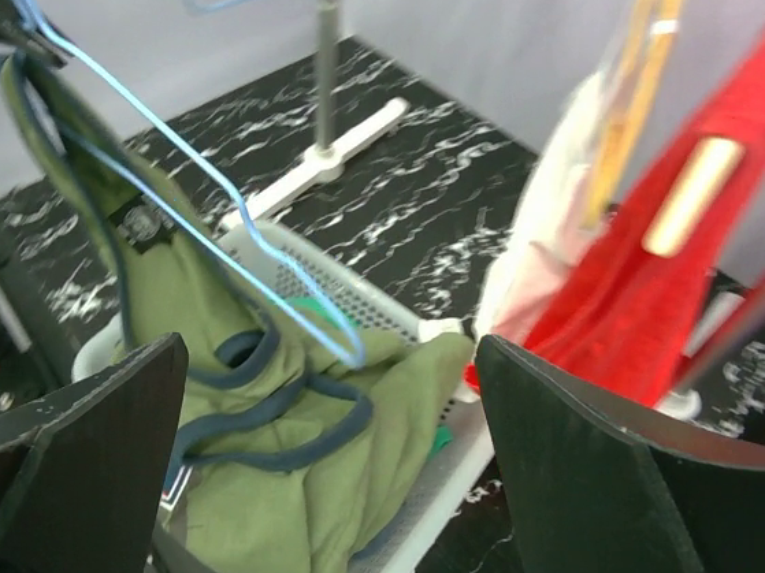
Relative to the gripper's fingertips, which is closer, the red cloth at pixel column 617, row 324 or the basket at pixel column 453, row 471? The red cloth
which is farther from the gripper fingertips, the black label or the green garment at pixel column 292, row 491? The black label
